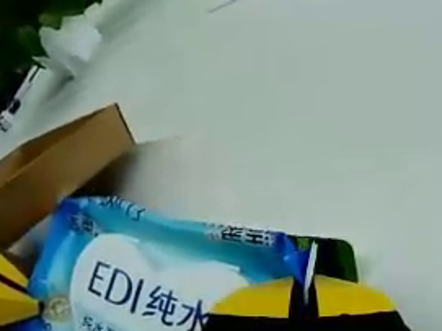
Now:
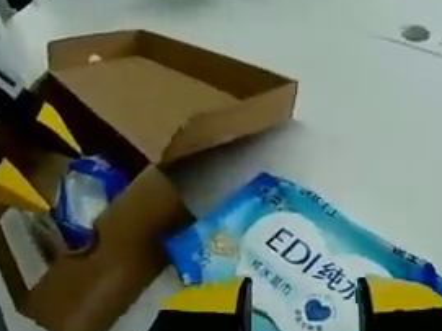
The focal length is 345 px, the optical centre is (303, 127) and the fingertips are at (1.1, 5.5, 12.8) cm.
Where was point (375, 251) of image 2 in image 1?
[210, 247]
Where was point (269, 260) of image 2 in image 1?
[97, 309]
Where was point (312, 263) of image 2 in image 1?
[137, 296]
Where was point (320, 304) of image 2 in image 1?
out of view
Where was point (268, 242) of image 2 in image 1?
[90, 286]
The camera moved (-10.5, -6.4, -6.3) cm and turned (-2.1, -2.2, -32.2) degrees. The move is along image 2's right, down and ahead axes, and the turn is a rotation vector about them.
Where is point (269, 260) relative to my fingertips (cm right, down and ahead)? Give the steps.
Match in image 1: (97, 309)
Lens distortion: too large to triangulate
Depth ~ 21.1 cm
Right of the camera ~ -2.2 cm
Down from the camera ~ 8.6 cm
From the fingertips = (right, down, depth) - fingertips = (-2.2, 8.6, 21.1) - (1.1, 5.5, 12.8) = (-3.3, 3.1, 8.3) cm
Is that point where the fingertips would close? no
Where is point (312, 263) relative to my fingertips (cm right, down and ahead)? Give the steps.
Match in image 1: (137, 296)
Lens distortion: too large to triangulate
Depth ~ 20.7 cm
Right of the camera ~ 0.6 cm
Down from the camera ~ 8.6 cm
From the fingertips = (right, down, depth) - fingertips = (0.6, 8.6, 20.7) - (1.1, 5.5, 12.8) = (-0.5, 3.1, 7.9) cm
Is that point where the fingertips would close? no
